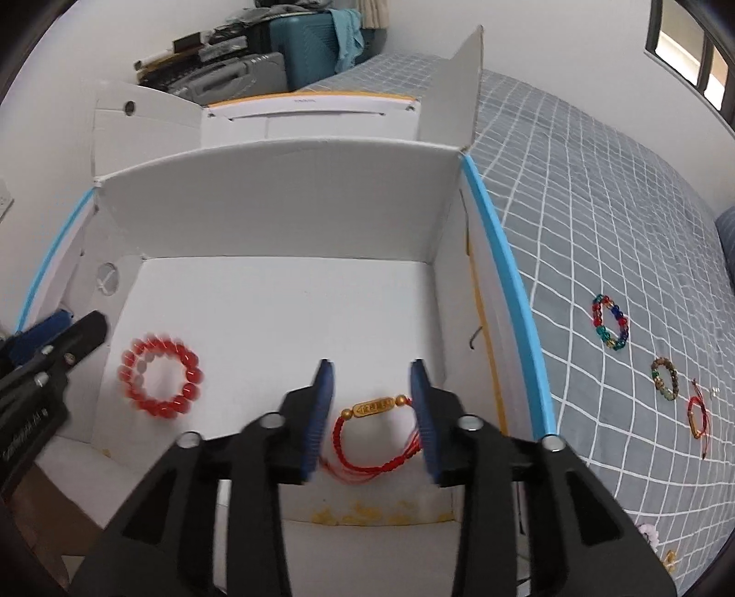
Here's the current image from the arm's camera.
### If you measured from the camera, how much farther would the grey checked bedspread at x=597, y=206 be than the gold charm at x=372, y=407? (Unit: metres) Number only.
0.194

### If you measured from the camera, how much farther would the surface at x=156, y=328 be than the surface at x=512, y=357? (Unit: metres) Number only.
0.107

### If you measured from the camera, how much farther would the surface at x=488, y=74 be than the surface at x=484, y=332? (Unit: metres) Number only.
0.544

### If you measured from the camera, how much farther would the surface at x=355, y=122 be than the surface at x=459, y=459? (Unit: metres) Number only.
0.280

